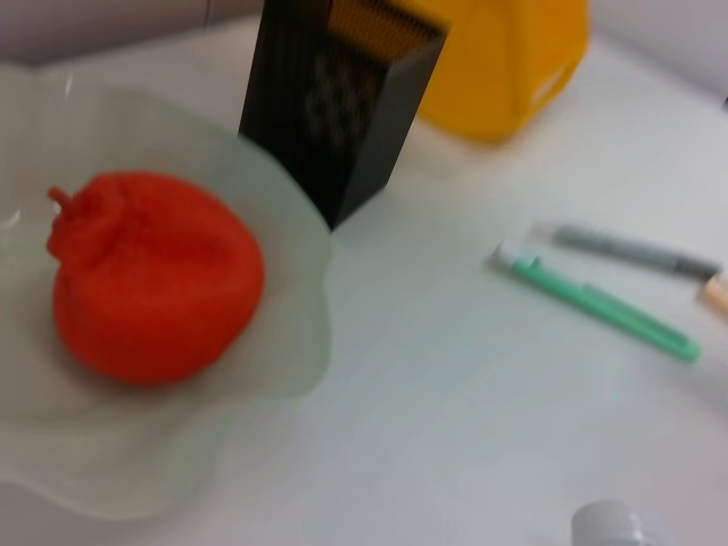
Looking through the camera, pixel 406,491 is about 28.2 cm away.
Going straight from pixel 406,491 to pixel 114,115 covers 22.1 cm.
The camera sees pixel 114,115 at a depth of 33.6 cm.
